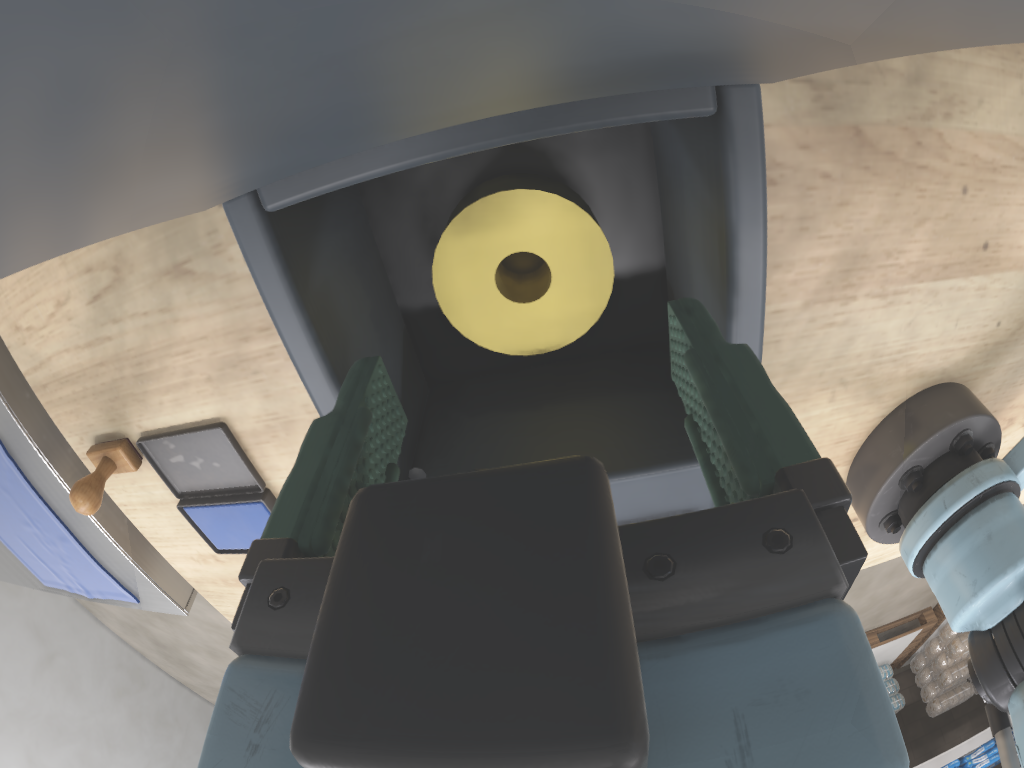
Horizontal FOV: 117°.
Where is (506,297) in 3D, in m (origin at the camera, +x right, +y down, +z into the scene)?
(-0.002, -0.039, 0.222)

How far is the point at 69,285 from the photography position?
0.874ft

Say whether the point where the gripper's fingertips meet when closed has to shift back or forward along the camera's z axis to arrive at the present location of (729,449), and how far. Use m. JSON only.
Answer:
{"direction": "back", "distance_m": 0.064}

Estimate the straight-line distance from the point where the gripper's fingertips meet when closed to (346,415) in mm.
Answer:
59

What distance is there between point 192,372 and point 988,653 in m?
0.598

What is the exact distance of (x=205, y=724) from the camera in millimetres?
3599

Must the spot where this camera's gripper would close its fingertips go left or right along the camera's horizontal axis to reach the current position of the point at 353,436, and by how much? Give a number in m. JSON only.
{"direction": "left", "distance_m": 0.046}

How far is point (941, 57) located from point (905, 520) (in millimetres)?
346

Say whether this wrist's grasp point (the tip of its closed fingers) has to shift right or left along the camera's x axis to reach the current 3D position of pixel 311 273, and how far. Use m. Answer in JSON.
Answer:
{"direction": "left", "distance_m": 0.077}

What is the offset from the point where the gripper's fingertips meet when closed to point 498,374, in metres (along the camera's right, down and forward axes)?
(-0.013, 0.001, 0.122)

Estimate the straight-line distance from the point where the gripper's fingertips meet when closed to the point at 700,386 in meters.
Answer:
0.061

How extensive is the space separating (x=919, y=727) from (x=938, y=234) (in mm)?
5858

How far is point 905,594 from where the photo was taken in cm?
236.5

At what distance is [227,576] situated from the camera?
0.472 metres

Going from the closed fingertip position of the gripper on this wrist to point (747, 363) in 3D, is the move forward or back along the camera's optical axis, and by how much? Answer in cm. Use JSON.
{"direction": "back", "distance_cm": 4.7}

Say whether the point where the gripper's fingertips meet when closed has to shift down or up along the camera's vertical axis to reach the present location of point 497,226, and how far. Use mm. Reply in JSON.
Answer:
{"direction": "up", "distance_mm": 59}

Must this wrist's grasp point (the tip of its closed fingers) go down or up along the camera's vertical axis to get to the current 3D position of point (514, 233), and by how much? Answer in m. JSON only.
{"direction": "up", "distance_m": 0.057}

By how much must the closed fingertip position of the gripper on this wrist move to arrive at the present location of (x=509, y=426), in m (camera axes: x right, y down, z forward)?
(-0.006, 0.027, 0.083)

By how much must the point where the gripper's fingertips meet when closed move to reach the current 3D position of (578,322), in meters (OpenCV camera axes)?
(0.025, -0.022, 0.070)

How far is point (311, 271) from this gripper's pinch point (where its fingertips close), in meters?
0.085
